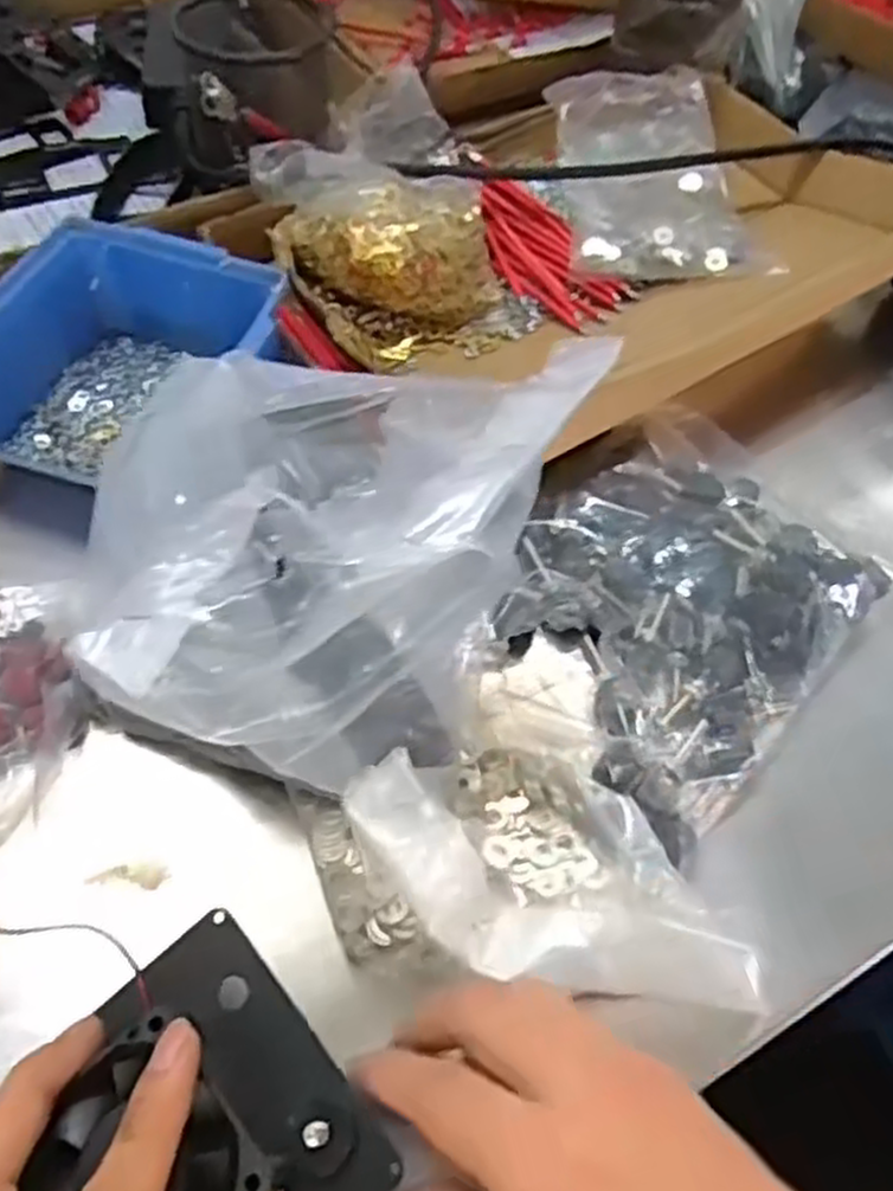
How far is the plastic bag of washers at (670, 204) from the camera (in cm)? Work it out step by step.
Edges: (627, 73), (673, 281)
True size ≈ 12.6 cm
Size in the image = √((673 − 627)² + (281 − 73)²) = 213 px
Focal length ≈ 910 px
Depth = focal length × true size ÷ size in the image = 910 × 12.6 ÷ 213 = 53.8 cm
